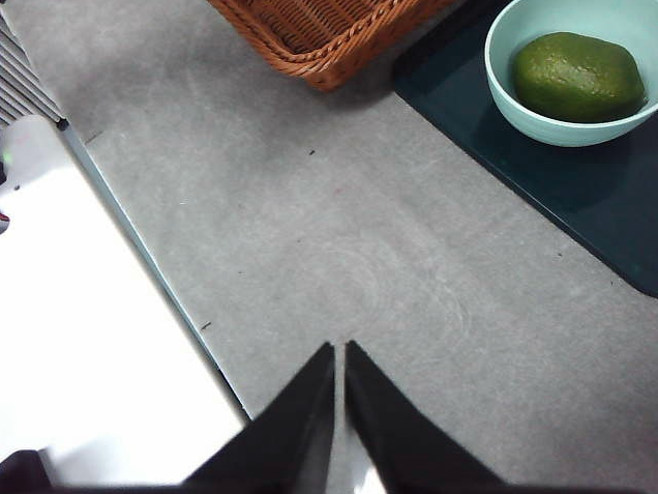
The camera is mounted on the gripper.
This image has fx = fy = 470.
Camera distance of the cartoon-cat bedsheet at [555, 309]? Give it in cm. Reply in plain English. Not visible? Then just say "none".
none
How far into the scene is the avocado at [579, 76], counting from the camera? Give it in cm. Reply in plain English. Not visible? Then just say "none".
It's 29.3 centimetres away.
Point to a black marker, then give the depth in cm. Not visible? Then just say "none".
none
